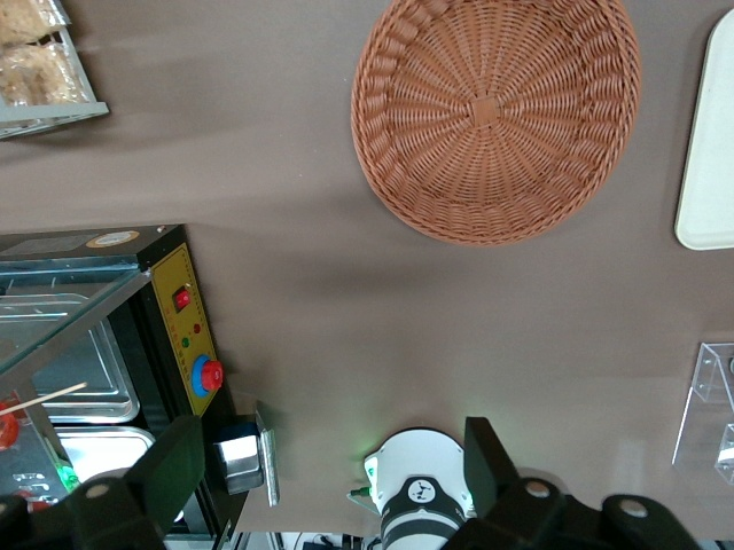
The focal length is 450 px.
### Operator question: is the basket near (494, 114) to the gripper's left in this view? Reply YES or NO.
NO.

### Report the distance the basket near (494, 114) lies ahead of the fingertips along the gripper's heading. Give it in mm.
369

### The basket near (494, 114): how far above or below the gripper axis, as the wrist camera sees it in mm? Positive means up.
182

